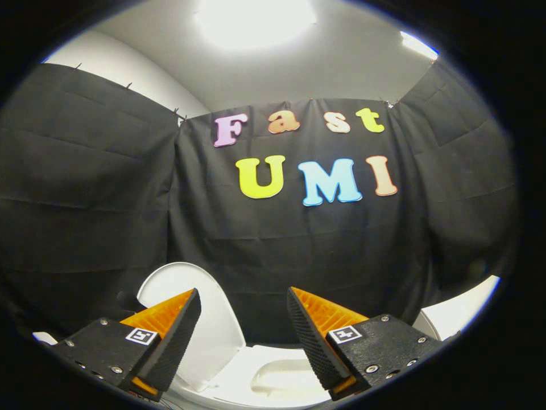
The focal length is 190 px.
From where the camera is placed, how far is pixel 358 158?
1.08 metres

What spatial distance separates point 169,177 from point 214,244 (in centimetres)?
65.1

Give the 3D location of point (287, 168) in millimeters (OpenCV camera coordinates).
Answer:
(92, -253, 1121)

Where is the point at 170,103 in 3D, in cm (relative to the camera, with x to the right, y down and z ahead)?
(-106.3, -130.4, 152.0)

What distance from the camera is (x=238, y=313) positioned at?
994mm

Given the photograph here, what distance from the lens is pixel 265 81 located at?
1842mm

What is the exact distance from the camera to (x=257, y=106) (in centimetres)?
125.2

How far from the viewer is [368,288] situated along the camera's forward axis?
36.65 inches

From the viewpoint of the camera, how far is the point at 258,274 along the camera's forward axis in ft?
3.37

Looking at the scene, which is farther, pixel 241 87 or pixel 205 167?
pixel 241 87

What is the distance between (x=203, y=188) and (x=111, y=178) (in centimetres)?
60.9

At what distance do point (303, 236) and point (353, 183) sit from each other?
1.544 ft

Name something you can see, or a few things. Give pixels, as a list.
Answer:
- white toilet lid (214, 324)

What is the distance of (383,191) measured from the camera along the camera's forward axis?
1017 mm

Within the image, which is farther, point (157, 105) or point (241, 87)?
point (241, 87)

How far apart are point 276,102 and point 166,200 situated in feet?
3.83

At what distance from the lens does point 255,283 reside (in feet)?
3.34
